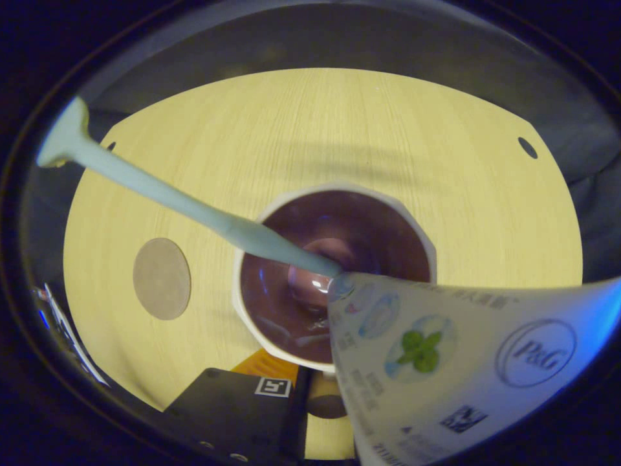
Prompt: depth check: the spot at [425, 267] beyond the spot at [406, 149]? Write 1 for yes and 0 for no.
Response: 0

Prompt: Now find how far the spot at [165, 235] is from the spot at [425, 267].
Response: approximately 9.3 inches

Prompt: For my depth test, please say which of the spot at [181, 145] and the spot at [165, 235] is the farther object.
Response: the spot at [181, 145]

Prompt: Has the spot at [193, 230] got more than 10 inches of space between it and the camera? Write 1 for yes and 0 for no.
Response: 0

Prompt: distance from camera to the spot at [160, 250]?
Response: approximately 7.2 inches

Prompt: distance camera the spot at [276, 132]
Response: approximately 8.3 inches

